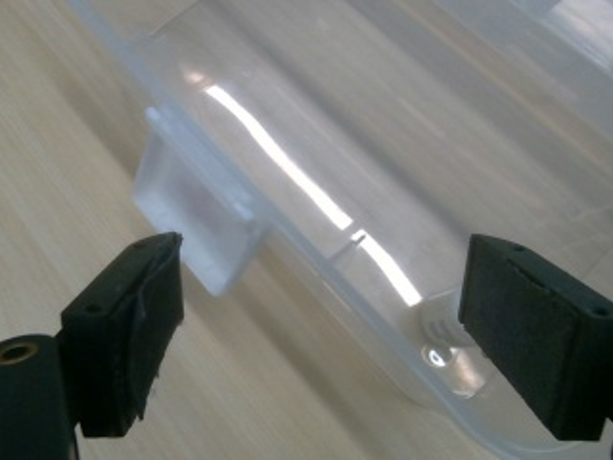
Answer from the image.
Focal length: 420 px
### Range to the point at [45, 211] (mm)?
~248 mm

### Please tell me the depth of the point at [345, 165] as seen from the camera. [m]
~0.260 m

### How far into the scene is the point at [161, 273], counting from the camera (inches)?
~3.3 in

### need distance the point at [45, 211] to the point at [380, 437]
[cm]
~23.5 cm

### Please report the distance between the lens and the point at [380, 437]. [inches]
~8.6 in

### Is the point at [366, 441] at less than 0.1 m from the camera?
no

